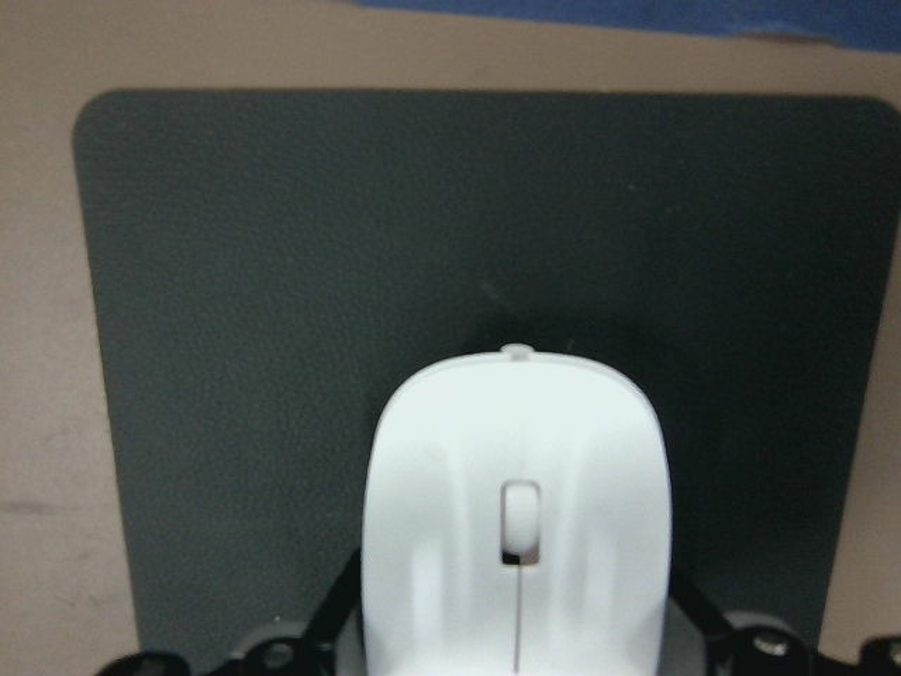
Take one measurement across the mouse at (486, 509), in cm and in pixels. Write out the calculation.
True size ~ 5.6 cm
Edge pixels: (363, 509), (670, 509)
Size in pixels = 670 - 363 = 307 px
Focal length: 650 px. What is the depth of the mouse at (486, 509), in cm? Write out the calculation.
Depth = focal length * true size / size in pixels = 650 * 5.6 / 307 = 11.9 cm
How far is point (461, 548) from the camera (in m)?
0.12
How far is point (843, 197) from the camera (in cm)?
12.7
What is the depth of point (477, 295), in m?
0.13
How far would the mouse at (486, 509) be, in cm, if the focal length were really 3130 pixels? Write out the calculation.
Depth = focal length * true size / size in pixels = 3130 * 5.6 / 307 = 57.1 cm
